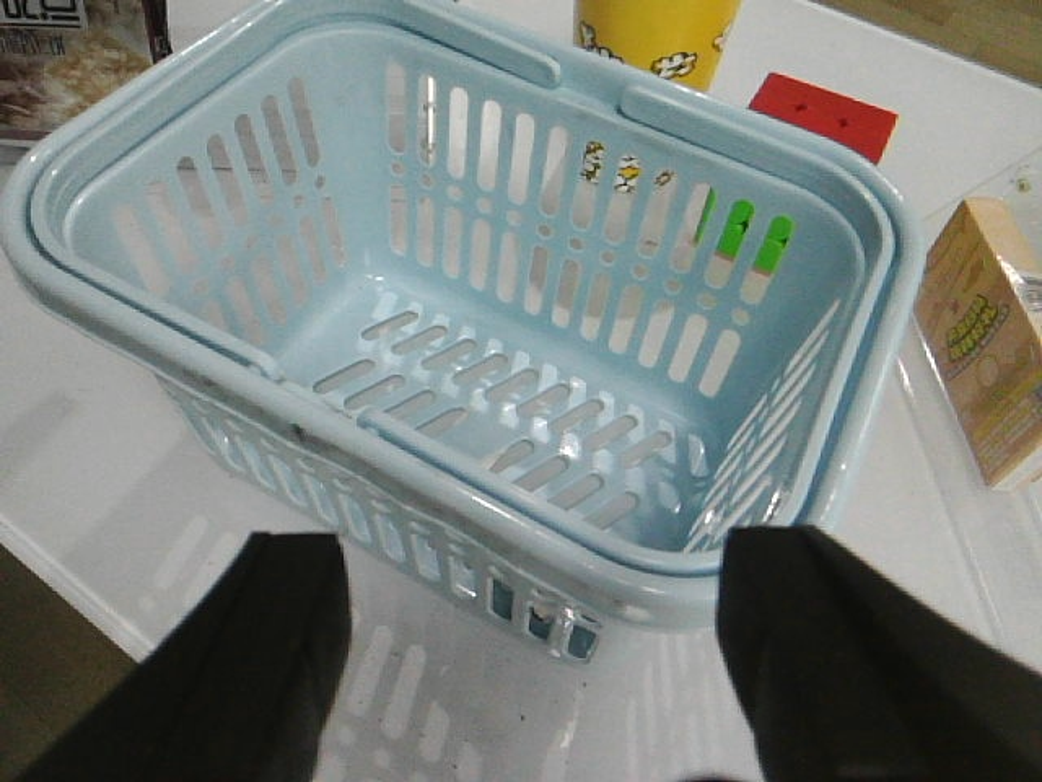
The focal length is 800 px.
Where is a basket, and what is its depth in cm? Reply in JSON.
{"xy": [541, 316], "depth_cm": 48.0}
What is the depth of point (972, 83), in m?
0.71
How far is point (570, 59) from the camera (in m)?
0.37
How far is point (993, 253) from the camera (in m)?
0.46
